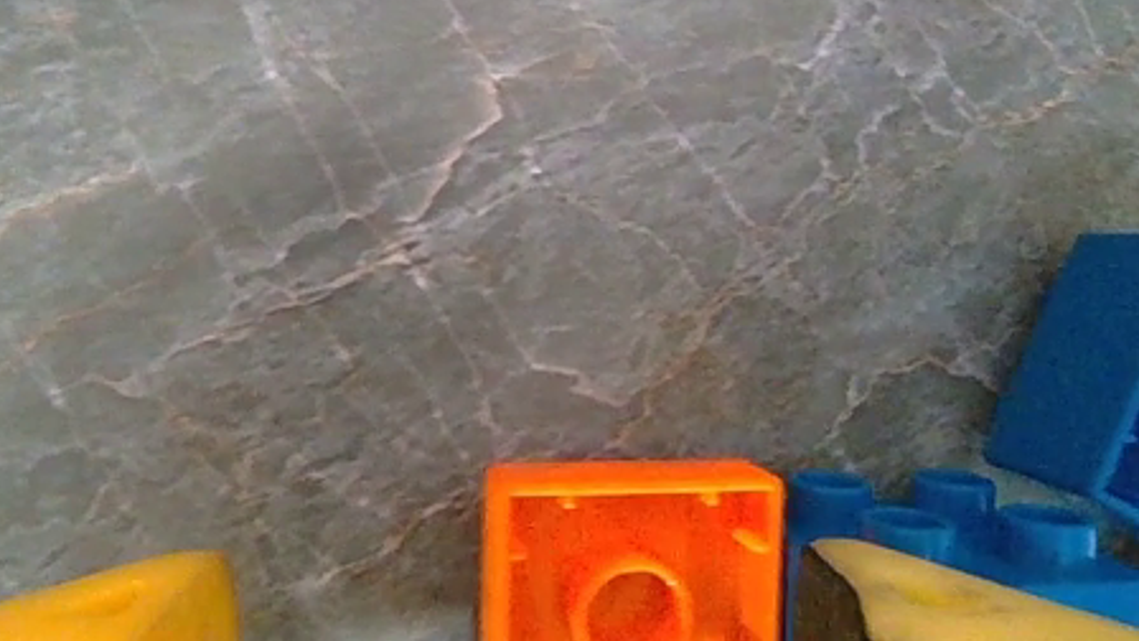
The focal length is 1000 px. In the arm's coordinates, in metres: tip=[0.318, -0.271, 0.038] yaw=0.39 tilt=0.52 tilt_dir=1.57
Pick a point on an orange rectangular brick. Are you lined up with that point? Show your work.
Orange rectangular brick: at (624, 629)
Going straight down, the gripper lands at: (486, 560)
Offset right in the image ≈ 0.016 m
Offset up in the image ≈ -0.010 m
Image right, in the arm's axes = (cos(yaw), sin(yaw)) = (cos(0.39), sin(0.39)) = (0.925, 0.380)
Image up, in the arm's axes = (-sin(yaw), cos(yaw)) = (-0.380, 0.925)
Move = offset right · image right + offset up · image up = 0.016 · (0.925, 0.380) + (-0.010) · (-0.380, 0.925) = (0.019, -0.003) m
Target = tip + move = (0.318, -0.271) + (0.019, -0.003) = (0.337, -0.274) m
Distance to move = √(0.019² + (-0.003)²) = 0.019 m
Lined up (within 0.02 m)? 0.019 < 0.02, so yes
